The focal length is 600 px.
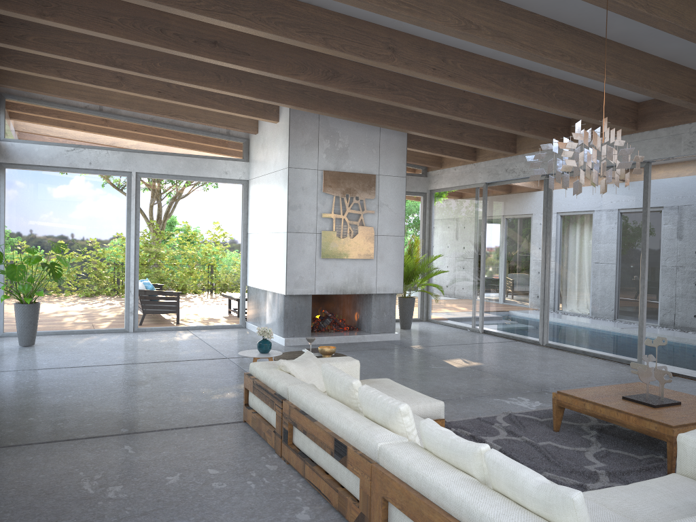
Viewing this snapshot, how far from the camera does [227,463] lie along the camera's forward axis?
416 cm

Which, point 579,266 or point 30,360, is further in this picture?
point 579,266

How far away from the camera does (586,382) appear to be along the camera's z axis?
704cm

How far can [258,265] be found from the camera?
10.3 metres

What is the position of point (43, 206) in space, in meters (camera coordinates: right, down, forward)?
(-4.82, -0.87, 9.53)

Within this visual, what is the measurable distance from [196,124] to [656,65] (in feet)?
23.7

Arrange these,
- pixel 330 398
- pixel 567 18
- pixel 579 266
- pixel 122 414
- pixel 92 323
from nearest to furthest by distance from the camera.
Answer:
pixel 330 398 → pixel 122 414 → pixel 567 18 → pixel 579 266 → pixel 92 323

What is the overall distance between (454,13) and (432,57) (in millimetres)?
1300

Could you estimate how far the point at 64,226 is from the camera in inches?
381

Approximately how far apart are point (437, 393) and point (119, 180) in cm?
660

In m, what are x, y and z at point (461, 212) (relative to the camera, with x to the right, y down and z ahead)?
(2.18, -0.93, 11.59)

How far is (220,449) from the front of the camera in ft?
14.6

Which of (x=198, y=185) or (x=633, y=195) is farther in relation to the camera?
(x=198, y=185)

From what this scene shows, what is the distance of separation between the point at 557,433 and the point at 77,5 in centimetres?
611

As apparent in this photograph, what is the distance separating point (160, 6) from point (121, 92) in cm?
347

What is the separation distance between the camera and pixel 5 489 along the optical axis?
3637mm

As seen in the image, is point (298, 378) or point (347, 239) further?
point (347, 239)

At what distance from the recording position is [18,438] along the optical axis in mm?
4585

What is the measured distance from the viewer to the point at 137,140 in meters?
10.1

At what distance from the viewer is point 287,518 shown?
334cm

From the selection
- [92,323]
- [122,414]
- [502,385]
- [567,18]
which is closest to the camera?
[122,414]

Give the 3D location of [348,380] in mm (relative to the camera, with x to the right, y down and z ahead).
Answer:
(2, 763, 3853)

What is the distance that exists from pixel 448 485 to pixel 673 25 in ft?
13.8
